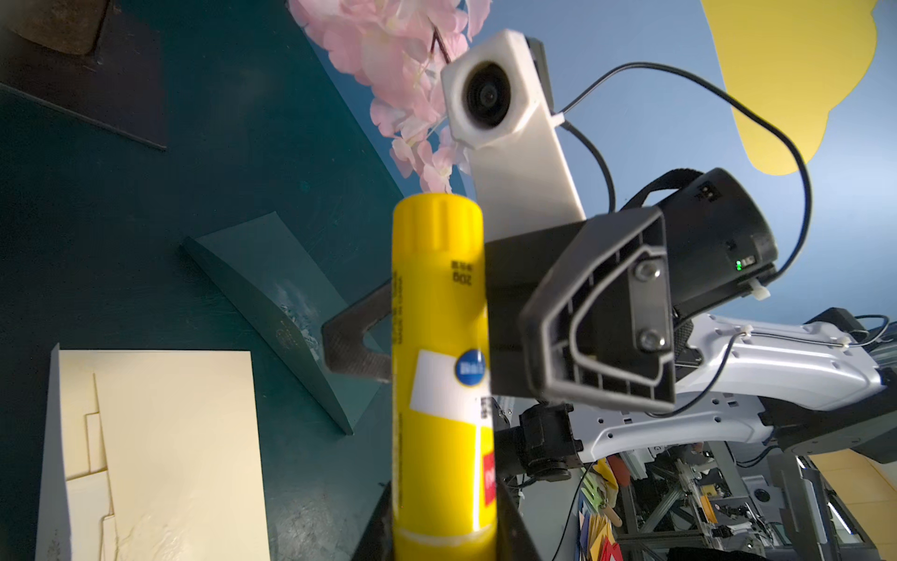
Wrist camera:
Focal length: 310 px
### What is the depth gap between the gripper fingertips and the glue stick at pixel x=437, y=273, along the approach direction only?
The remaining forward travel before the fingers are even with the glue stick at pixel x=437, y=273 is 0.008 m.

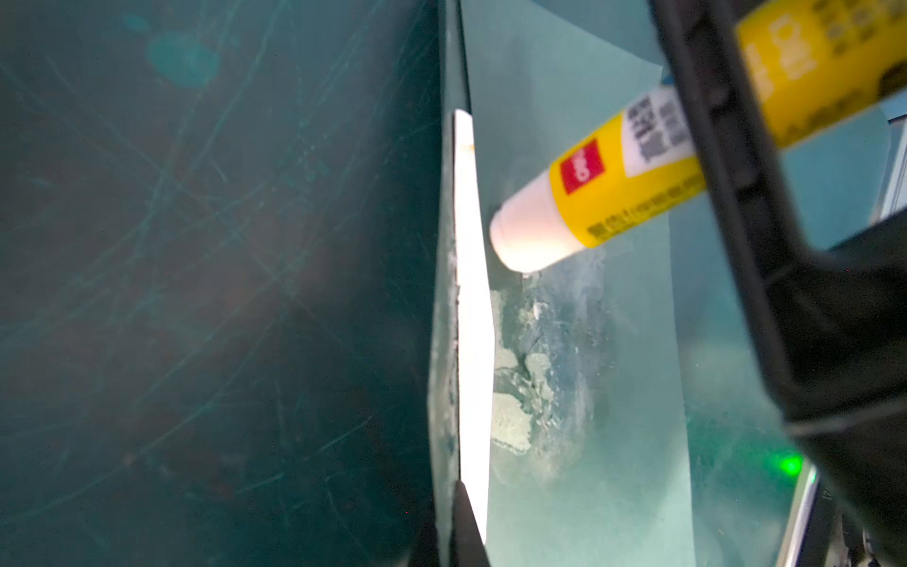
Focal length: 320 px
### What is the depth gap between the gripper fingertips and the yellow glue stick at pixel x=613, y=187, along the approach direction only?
The remaining forward travel before the fingers are even with the yellow glue stick at pixel x=613, y=187 is 0.012 m.

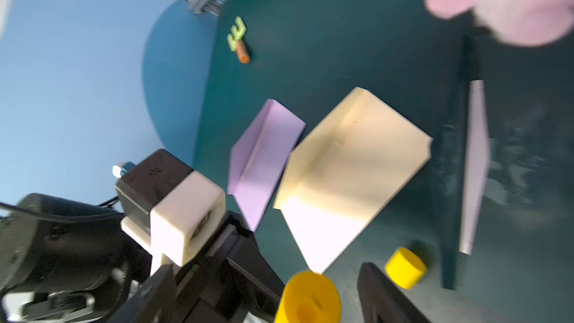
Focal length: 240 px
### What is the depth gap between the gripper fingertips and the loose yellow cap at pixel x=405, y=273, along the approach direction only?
The remaining forward travel before the fingers are even with the loose yellow cap at pixel x=405, y=273 is 0.092 m.

